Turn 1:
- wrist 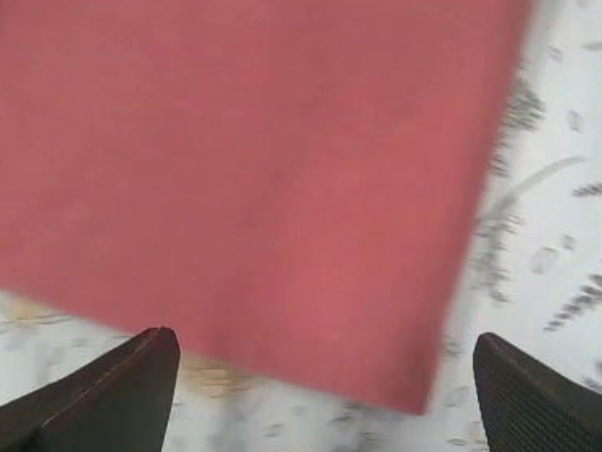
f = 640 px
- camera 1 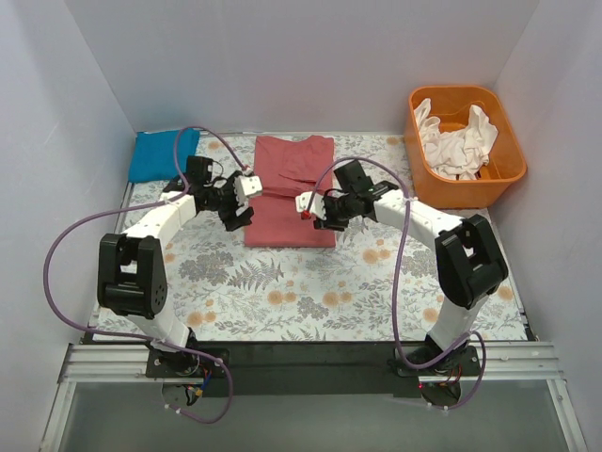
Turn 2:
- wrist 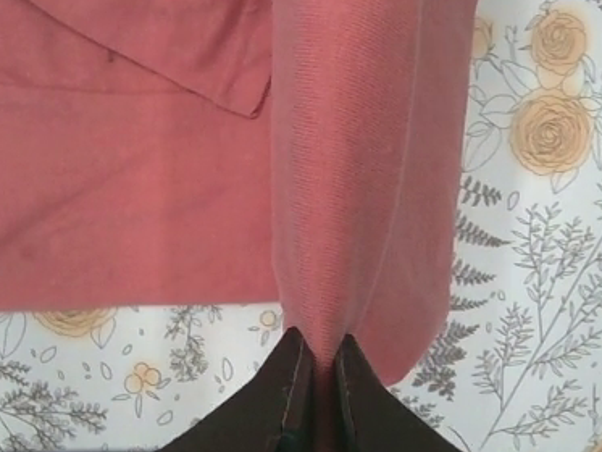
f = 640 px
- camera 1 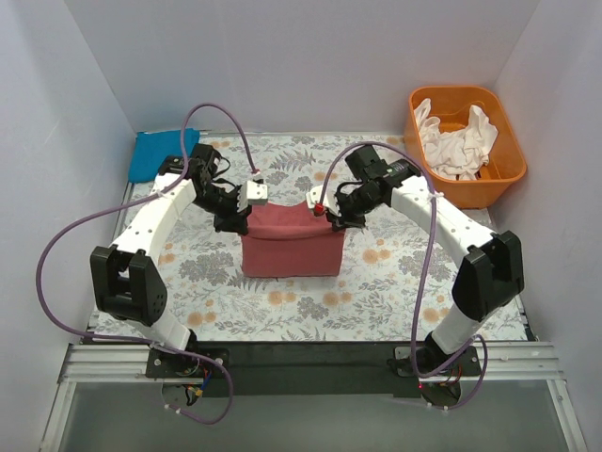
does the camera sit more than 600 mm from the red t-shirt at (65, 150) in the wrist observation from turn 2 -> No.
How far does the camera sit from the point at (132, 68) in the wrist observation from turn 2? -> 289 mm.
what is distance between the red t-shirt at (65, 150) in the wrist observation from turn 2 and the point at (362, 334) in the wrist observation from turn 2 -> 201 mm.
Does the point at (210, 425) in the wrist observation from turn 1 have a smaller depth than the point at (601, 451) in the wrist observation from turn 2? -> Yes.
